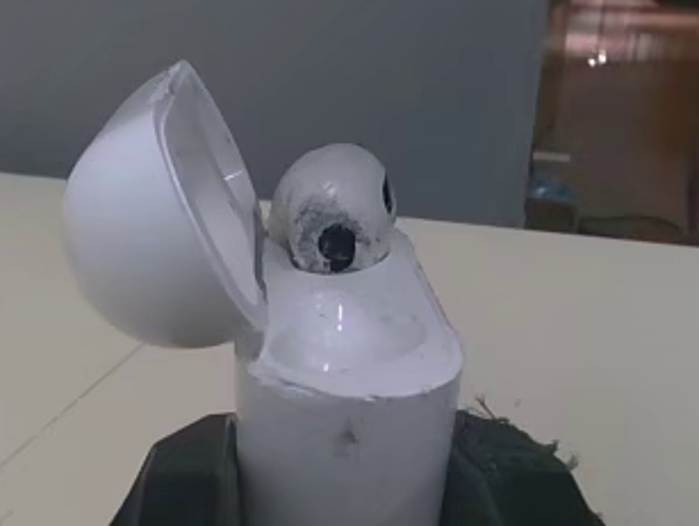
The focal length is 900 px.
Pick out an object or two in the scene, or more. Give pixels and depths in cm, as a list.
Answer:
- white earbud case [340,454]: 7.6 cm

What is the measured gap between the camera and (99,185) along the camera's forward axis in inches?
2.91

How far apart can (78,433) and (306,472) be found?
0.300 m

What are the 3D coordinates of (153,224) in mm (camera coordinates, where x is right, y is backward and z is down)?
(-16, -72, -3)

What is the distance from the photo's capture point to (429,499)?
0.081m

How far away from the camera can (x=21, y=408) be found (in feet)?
1.212

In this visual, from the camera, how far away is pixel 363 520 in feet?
0.256

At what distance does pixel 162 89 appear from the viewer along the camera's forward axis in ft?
0.268

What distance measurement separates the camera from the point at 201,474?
7.6 centimetres

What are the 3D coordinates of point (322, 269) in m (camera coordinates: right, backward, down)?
(-0.003, -0.082, 0.001)

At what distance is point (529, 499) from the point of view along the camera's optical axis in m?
0.074

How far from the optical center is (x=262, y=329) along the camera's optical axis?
78mm

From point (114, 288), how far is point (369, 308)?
22mm
